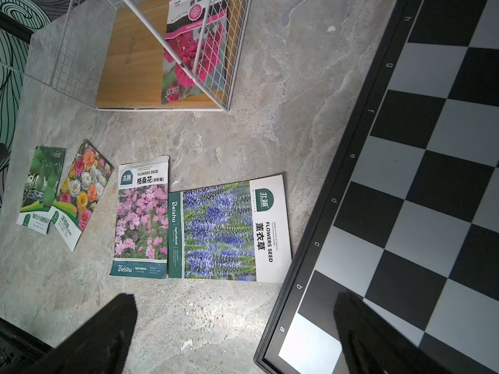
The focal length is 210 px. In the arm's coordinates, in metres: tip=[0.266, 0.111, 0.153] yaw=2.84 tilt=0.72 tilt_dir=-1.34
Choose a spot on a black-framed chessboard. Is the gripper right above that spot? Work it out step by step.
Black-framed chessboard: pixel (414, 238)
Going straight down, the gripper lands at: (288, 252)
Error right in the picture ≈ 0.101 m
Error up in the picture ≈ 0.021 m
Picture right, in the arm's axes = (cos(yaw), sin(yaw)) = (cos(2.84), sin(2.84)) = (-0.955, 0.297)
Picture up, in the arm's axes = (-sin(yaw), cos(yaw)) = (-0.297, -0.955)
Move = error right × picture right + error up × picture up = 0.101 × (-0.955, 0.297) + 0.021 × (-0.297, -0.955) = (-0.103, 0.010) m
Goal = tip + move = (0.266, 0.111) + (-0.103, 0.010) = (0.163, 0.121) m
Length of the move = √((-0.103)² + 0.010²) = 0.103 m
Lined up (within 0.02 m)? 0.103 ≥ 0.02, so no
